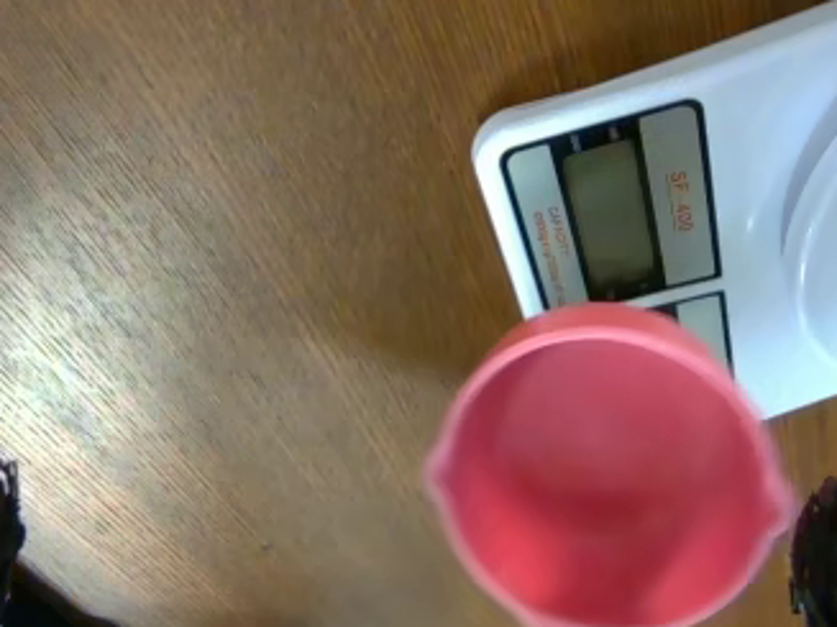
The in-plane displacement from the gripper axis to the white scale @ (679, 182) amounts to 74 mm right and 21 mm down.
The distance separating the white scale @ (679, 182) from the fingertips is 166 mm.
